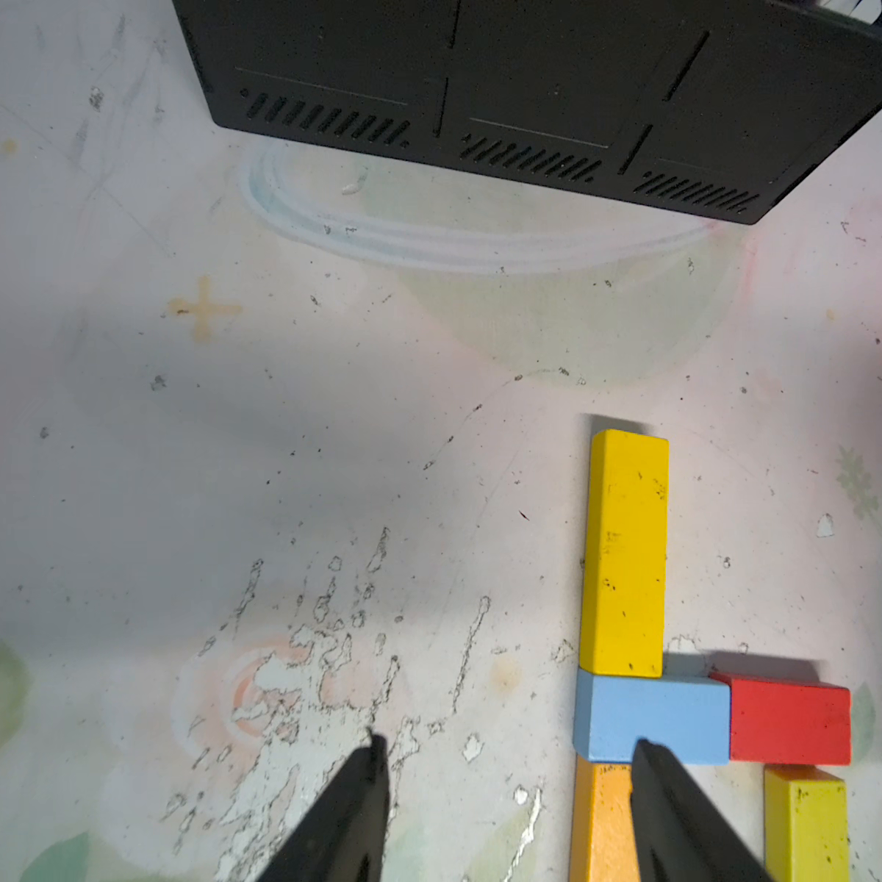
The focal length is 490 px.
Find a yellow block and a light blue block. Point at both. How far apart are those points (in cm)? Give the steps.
Yellow block: pixel (623, 574), depth ≈ 19.4 cm
Light blue block: pixel (672, 711), depth ≈ 19.0 cm
Gap across the image ≈ 5.2 cm
Depth gap = 19.4 - 19.0 = 0.4 cm
Total distance = √(gap across the image² + depth gap²) = √(5.2² + 0.4²) = 5.2 cm
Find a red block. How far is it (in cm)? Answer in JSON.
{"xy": [790, 721], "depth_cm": 20.3}
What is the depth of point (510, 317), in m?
0.213
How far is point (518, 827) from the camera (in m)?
0.184
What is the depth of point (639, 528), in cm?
19.9
